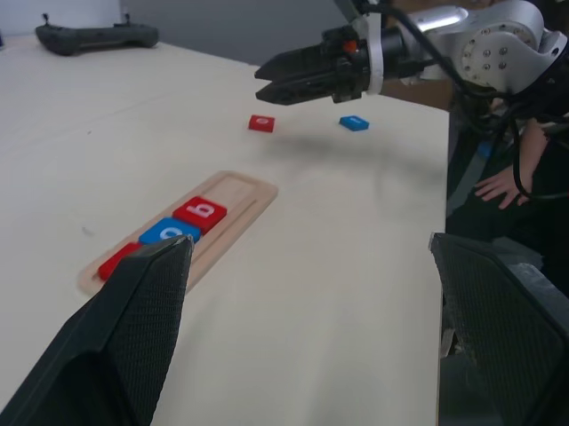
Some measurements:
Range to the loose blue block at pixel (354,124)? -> 43.8 cm
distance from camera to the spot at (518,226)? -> 88.5 cm
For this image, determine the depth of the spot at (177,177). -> 29.6 cm
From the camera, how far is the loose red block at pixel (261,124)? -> 39.4 cm
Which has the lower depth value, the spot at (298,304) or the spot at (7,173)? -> the spot at (298,304)
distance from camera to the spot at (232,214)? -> 25.9 cm
